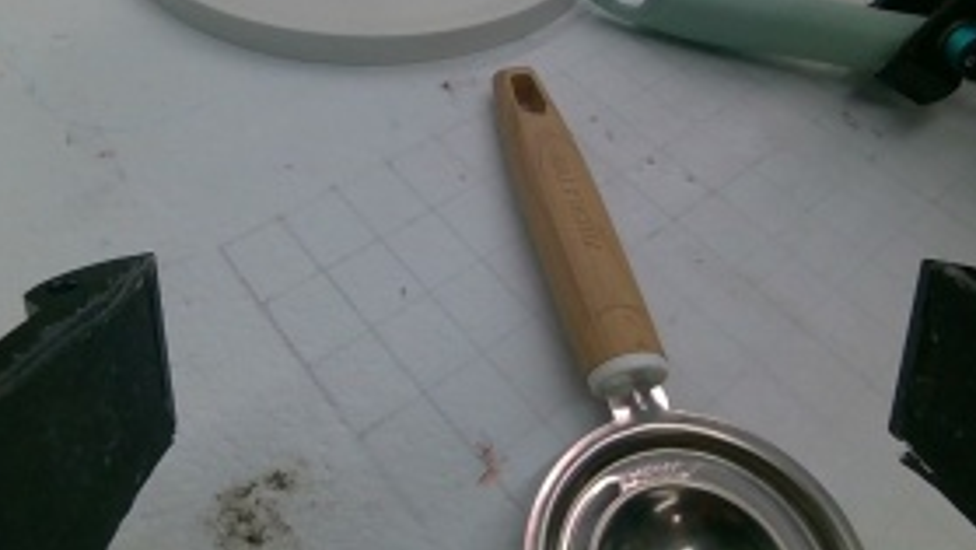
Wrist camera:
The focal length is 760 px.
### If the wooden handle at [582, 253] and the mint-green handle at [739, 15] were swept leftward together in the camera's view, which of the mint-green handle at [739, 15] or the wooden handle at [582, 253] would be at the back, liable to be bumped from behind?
The mint-green handle.

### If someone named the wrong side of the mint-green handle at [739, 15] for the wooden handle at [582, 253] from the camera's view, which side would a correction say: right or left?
Left.

